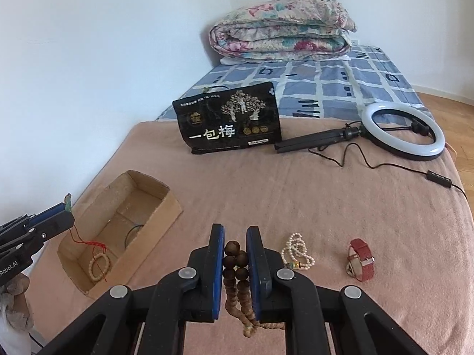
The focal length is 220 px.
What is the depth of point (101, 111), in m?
0.610
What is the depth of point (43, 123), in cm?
43.1
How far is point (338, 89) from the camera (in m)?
0.692
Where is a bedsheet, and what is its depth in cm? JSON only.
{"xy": [338, 84], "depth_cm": 72.3}
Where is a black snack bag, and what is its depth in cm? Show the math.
Position in the image: (229, 123)
Endpoints: (179, 128), (278, 111)
Size in pixels = √((278 - 179)² + (128 - 111)²) = 100 px
Physical size ≈ 23.5 cm
Depth = focal length × physical size / size in pixels = 220 × 23.5 / 100 = 51.7 cm
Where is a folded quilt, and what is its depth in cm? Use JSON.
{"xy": [280, 30], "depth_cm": 90.1}
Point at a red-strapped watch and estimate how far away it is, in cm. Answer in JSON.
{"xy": [361, 259], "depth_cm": 23.4}
